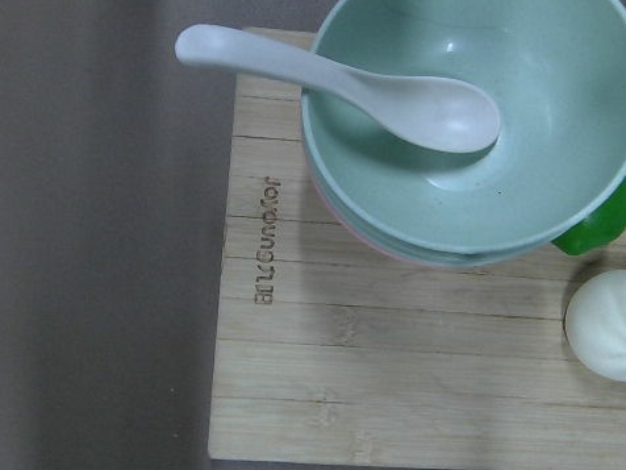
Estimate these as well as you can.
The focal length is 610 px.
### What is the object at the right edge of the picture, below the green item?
It is a rounded, smooth white object that is partly cut off by the edge of the picture.

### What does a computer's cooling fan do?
It moves air through the computer to carry heat away from its parts.

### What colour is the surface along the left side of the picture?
Dark grey

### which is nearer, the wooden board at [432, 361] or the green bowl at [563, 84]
the green bowl

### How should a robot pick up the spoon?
Grip it gently by the handle that sticks out over the rim and lift it straight up.

